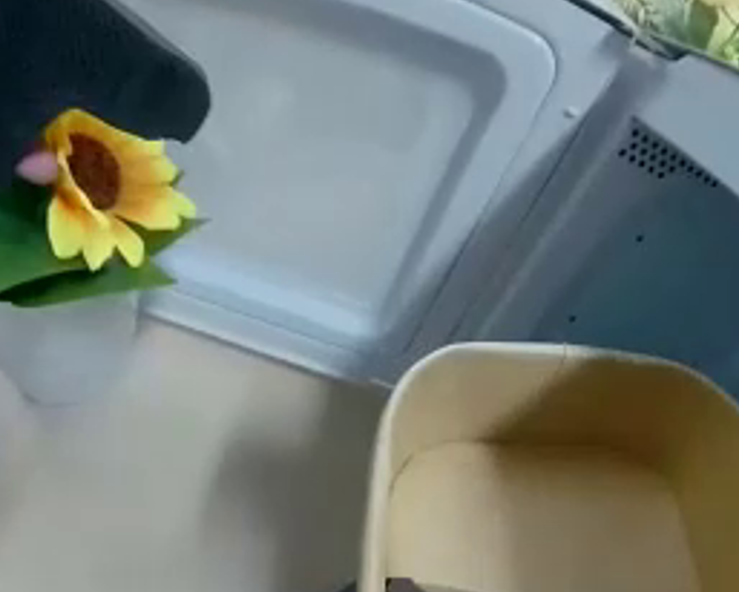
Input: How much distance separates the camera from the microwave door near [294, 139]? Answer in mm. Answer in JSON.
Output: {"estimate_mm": 212}
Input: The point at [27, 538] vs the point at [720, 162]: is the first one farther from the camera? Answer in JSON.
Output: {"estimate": true}
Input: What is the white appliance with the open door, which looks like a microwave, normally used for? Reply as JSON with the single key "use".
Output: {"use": "heating or cooking food"}
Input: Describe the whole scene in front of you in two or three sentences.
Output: A pale surface holds an empty tan container with rounded corners, at the lower right. Behind it is what appears to be a white microwave with its door swung open, showing a vent of small holes inside. On the left are a yellow flower with green leaves in a pale, translucent-looking pot and a dark object with a rounded corner.
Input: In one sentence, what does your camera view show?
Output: It shows an open, empty tan container in front of what looks like an open white microwave, with a yellow artificial-looking flower in a pale pot to the left.
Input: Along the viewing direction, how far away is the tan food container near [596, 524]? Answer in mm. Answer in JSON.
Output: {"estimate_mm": 122}
